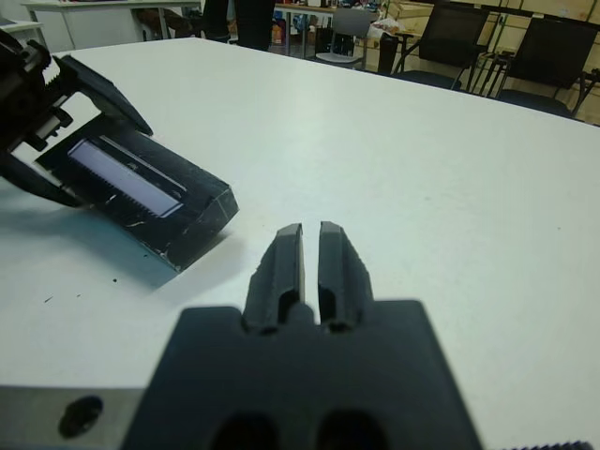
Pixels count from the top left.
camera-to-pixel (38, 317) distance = 13.3 cm.
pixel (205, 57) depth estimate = 61.6 cm.
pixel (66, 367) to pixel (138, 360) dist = 2.9 cm.
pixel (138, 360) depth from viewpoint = 12.2 cm.
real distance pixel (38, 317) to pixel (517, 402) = 22.7 cm.
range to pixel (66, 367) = 11.6 cm.
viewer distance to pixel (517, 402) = 12.1 cm.
